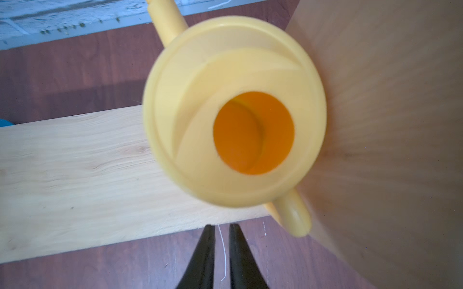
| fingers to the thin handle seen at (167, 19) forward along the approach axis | 5.6 cm. |
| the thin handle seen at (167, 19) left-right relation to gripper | Left. |
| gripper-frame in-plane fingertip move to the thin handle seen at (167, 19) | Left 3.4 cm, up 10.6 cm. |
